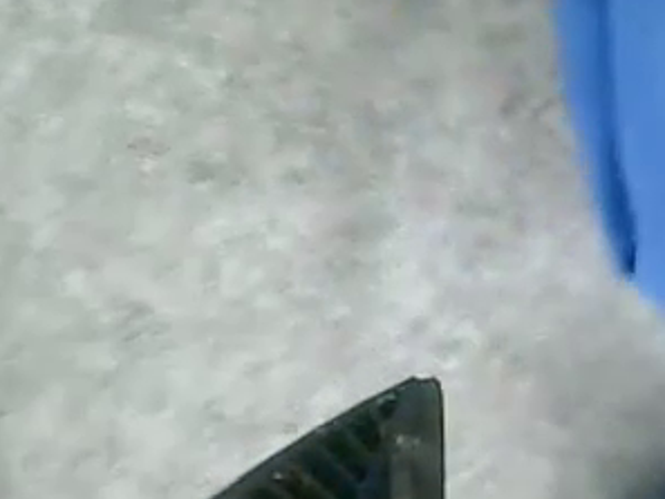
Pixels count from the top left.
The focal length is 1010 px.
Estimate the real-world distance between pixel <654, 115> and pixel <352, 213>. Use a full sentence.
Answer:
The estimated distance from pixel <352, 213> to pixel <654, 115> is 0.055 m.
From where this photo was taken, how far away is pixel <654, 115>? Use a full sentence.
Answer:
Pixel <654, 115> lies at roughly 0.153 m from the camera.
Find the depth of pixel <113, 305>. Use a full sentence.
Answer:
The estimated depth of pixel <113, 305> from the camera is 0.203 m.
